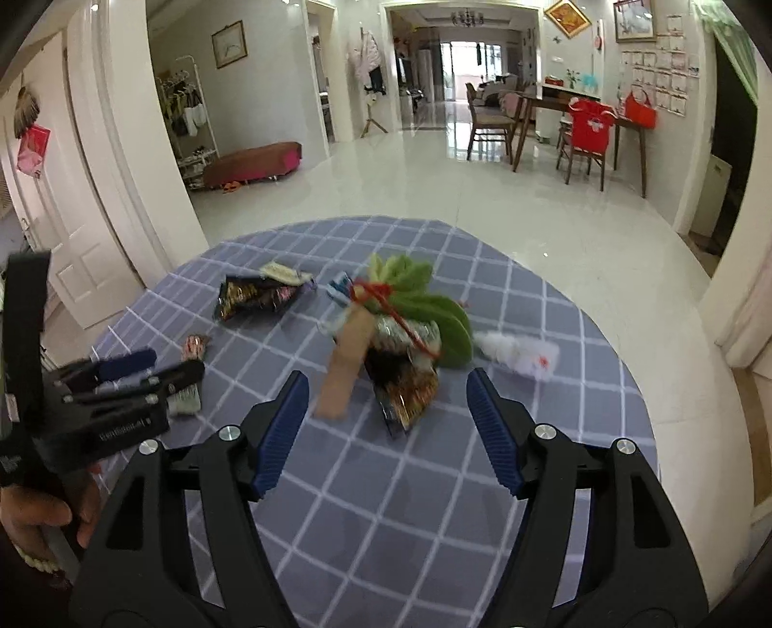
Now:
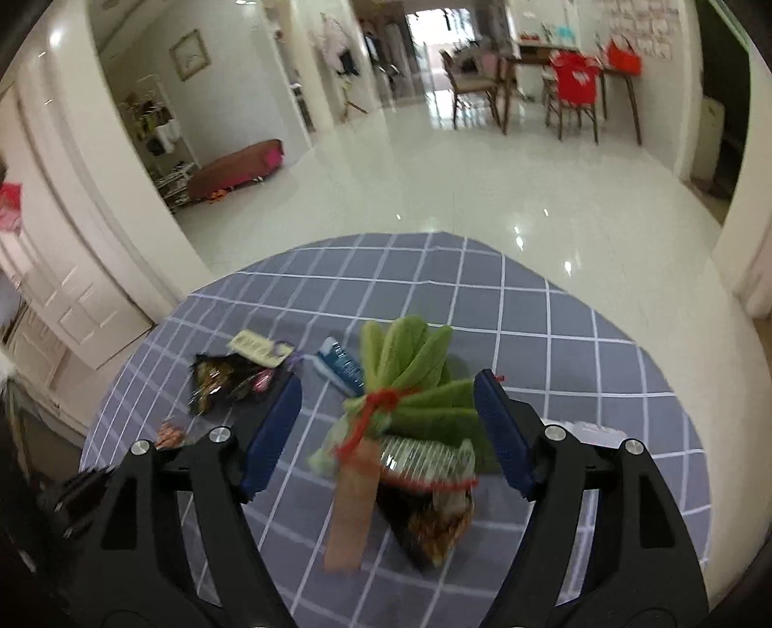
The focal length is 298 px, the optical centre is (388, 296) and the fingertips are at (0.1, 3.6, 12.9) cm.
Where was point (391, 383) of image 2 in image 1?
[387, 282]
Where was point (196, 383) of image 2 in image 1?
[224, 296]
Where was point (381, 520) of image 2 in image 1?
[363, 393]
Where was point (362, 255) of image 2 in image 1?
[372, 228]
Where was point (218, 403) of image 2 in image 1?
[241, 310]
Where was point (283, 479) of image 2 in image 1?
[288, 362]
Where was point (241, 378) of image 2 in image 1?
[266, 291]
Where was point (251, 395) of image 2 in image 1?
[271, 303]
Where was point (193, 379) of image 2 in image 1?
[220, 296]
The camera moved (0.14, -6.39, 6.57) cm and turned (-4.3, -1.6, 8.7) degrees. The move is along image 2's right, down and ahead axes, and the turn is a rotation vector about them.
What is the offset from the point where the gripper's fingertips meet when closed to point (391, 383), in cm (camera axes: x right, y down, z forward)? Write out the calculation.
In image 1: (387, 282)
Lens distortion: small
Corrected for the turn = (387, 282) rotated by (4.3, 1.6, -8.7) degrees = (391, 259)
Shift in y = 259 - 383 = -124 px
Pixels from centre = 259 - 296 = -37 px
Depth = (focal length * move down - pixels from centre * move ahead) / shift = (298 * (-6.39) - (-37) * 6.57) / (-124) = (-1904.22 - (-243.09)) / (-124) = -1661.13 / (-124) = 13.4 cm
Right of the camera = (x - centre x) * depth / focal length = (391 - 388) * 13.4 / 298 = 0.1 cm
Down from the camera = (y - centre y) * depth / focal length = (383 - 296) * 13.4 / 298 = 3.9 cm
Offset = (right, down, depth) - fingertips = (0.1, 3.9, 13.4) - (0.1, 3.6, 12.9) = (0.0, 0.3, 0.5) cm
Is that point where the fingertips would close? yes
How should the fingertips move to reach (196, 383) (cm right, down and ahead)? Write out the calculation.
In image 1: (224, 296)
Lens distortion: too large to triangulate
Estimated depth: about 19.2 cm
Right of the camera: about -15.1 cm
Down from the camera: about 6.8 cm
Offset = (right, down, depth) - fingertips = (-15.1, 6.8, 19.2) - (0.1, 3.6, 12.9) = (-15.2, 3.2, 6.3) cm
Is that point where the fingertips would close? no
